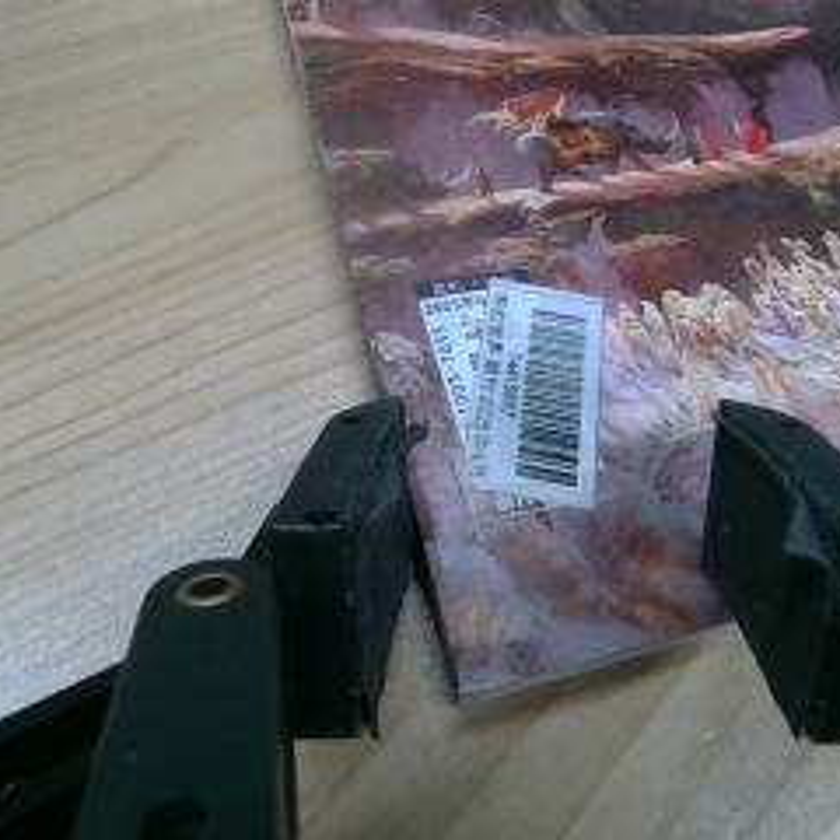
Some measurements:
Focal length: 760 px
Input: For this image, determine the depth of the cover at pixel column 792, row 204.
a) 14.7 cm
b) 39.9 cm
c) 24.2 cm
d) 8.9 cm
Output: a
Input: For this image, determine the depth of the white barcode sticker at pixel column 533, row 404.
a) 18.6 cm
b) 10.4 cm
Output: b
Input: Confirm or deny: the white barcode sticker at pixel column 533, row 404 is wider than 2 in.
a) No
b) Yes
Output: a
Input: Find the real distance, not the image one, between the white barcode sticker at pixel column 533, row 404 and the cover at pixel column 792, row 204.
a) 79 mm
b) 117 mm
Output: a
